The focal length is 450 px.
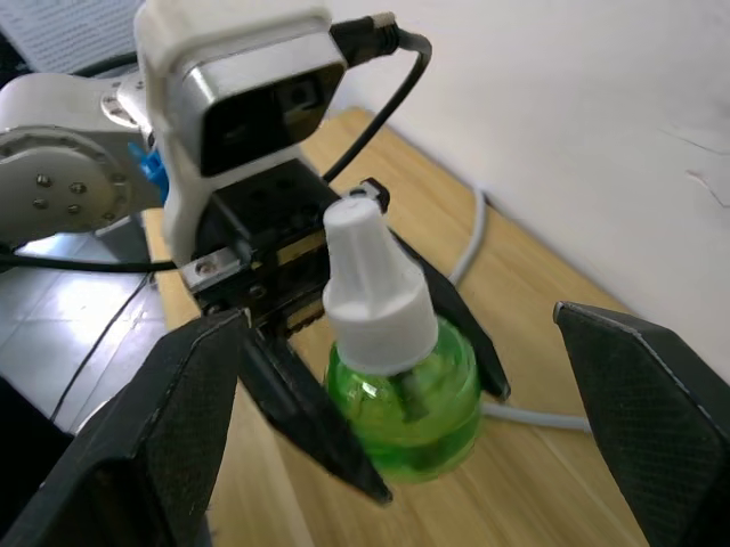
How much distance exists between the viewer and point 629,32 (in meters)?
0.200

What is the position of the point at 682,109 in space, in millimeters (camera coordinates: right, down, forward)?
(142, -74, 195)

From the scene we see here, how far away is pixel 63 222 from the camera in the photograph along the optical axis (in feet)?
0.642

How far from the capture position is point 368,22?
0.131 m

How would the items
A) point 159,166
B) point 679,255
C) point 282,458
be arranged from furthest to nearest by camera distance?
point 282,458 → point 679,255 → point 159,166

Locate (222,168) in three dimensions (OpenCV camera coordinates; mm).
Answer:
(-40, -30, 124)

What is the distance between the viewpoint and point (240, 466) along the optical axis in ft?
0.948

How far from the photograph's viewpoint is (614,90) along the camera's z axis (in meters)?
0.221

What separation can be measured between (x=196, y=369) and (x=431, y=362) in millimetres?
59

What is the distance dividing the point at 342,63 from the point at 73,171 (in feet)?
0.448

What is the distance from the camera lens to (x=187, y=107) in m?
0.102

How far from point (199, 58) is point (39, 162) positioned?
124 millimetres

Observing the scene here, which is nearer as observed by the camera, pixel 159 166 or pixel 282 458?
pixel 159 166

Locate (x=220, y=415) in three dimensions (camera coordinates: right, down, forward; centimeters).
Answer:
(-2.7, 2.6, 8.4)

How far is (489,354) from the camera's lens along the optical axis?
0.135 meters

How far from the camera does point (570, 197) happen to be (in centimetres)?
28.9

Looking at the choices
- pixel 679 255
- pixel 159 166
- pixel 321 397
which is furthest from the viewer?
pixel 679 255

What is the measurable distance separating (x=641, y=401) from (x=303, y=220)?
100 millimetres

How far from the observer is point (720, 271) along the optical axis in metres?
0.216

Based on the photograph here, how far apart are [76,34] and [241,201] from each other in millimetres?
1223

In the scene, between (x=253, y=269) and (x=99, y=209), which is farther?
(x=99, y=209)

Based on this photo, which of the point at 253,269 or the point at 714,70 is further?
the point at 714,70

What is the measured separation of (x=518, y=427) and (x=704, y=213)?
5.85 inches
